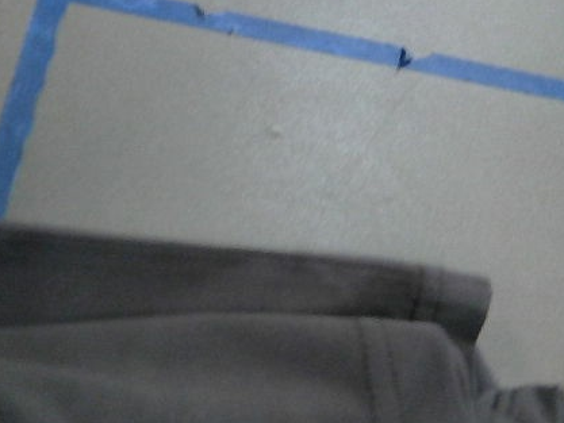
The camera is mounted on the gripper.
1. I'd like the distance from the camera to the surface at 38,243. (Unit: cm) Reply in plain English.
The depth of the surface at 38,243 is 17.5 centimetres.
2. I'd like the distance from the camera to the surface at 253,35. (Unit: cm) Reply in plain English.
The depth of the surface at 253,35 is 22.3 centimetres.
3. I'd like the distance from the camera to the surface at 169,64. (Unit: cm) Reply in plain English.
The depth of the surface at 169,64 is 21.0 centimetres.
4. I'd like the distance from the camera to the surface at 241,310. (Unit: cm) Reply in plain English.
The depth of the surface at 241,310 is 18.0 centimetres.
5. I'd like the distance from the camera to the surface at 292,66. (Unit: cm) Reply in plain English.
The depth of the surface at 292,66 is 22.2 centimetres.
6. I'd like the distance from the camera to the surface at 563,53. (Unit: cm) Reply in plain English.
The depth of the surface at 563,53 is 25.7 centimetres.
